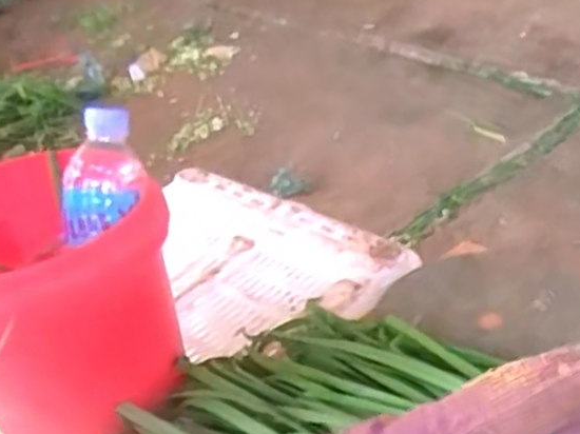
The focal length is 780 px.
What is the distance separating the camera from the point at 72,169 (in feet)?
2.02

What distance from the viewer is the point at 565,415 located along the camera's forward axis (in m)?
0.20

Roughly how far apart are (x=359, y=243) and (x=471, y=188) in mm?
866

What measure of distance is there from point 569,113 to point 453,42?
605 mm

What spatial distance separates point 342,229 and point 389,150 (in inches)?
37.01

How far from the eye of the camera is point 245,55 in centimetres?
258.5

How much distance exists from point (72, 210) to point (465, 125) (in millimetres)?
1400

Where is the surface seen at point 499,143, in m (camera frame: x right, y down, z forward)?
(0.495, -0.173, 1.812)

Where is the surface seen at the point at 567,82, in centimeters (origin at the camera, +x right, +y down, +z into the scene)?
(80.1, -38.7, 220.6)

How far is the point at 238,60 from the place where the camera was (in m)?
2.59

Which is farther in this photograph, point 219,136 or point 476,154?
point 219,136

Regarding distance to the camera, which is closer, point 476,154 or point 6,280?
point 6,280

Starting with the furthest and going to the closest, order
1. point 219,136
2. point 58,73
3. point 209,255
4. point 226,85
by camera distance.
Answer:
point 58,73 > point 226,85 > point 219,136 > point 209,255

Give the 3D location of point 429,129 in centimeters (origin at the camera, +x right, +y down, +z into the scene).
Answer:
(33.7, -21.1, 185.6)

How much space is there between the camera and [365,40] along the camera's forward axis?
8.685ft

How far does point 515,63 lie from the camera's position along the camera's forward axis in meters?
2.27

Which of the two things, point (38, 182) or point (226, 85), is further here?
point (226, 85)

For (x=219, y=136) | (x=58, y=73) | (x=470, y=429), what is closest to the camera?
(x=470, y=429)

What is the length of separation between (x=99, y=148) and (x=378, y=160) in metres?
1.21

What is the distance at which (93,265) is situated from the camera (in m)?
0.55

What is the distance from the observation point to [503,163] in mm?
1754

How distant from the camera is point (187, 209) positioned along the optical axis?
0.96 m

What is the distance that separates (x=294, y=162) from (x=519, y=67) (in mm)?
852
